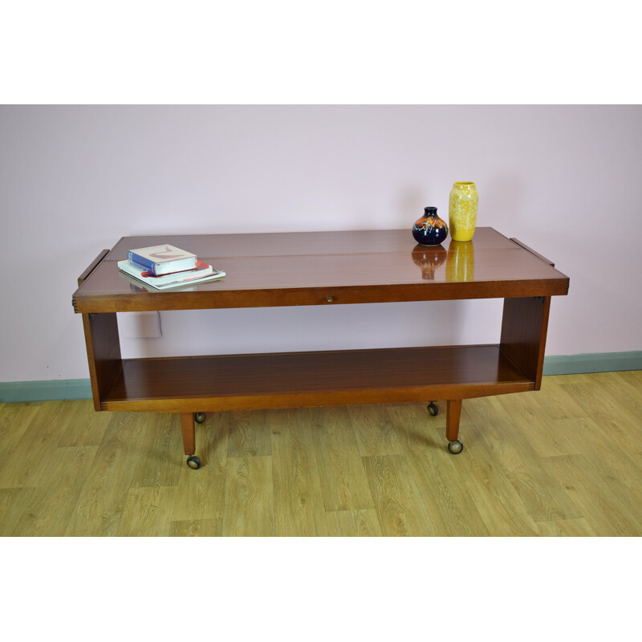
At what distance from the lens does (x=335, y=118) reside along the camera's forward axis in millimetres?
2482

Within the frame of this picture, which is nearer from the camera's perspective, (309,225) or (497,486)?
(497,486)

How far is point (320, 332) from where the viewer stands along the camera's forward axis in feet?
9.00

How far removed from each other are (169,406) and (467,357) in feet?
3.55

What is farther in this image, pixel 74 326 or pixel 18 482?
pixel 74 326

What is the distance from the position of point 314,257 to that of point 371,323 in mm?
576

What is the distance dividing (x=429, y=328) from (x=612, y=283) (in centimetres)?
83

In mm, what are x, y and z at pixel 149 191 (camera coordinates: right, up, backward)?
(-650, 492, -2506)

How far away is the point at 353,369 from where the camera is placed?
2393 millimetres

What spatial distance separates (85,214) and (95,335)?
2.17 ft

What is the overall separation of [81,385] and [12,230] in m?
0.68

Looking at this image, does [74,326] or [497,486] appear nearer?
[497,486]

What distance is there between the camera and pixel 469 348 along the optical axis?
2510mm

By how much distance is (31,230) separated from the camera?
2.53 meters

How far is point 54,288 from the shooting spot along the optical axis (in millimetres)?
2611

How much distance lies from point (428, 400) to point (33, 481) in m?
1.36

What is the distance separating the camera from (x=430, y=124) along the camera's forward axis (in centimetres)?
253

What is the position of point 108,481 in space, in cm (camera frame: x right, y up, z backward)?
(-72, -54, -223)

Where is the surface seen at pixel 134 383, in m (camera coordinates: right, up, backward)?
(-0.64, -0.21, -2.28)

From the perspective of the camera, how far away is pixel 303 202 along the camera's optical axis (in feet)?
8.46

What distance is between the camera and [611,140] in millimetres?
2650
